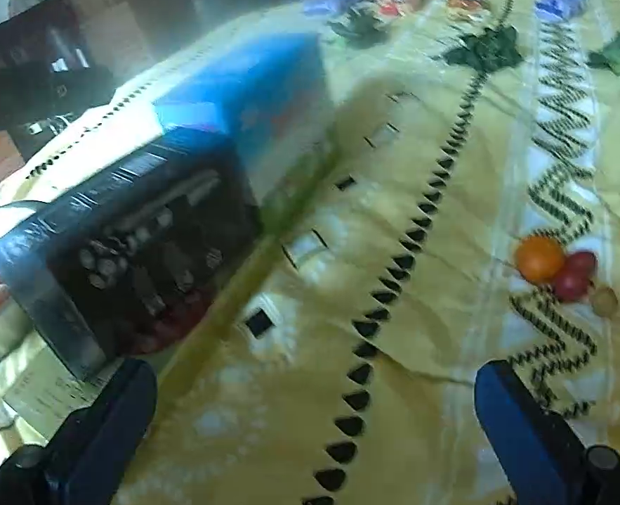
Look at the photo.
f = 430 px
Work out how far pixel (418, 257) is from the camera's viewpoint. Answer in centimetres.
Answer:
34.0
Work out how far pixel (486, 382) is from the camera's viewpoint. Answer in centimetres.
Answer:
10.0
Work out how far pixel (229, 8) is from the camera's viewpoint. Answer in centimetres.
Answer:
189.6
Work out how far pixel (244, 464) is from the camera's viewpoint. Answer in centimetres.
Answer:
23.7
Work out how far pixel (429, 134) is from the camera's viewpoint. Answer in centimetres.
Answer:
45.1
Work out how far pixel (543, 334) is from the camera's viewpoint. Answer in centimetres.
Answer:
25.9
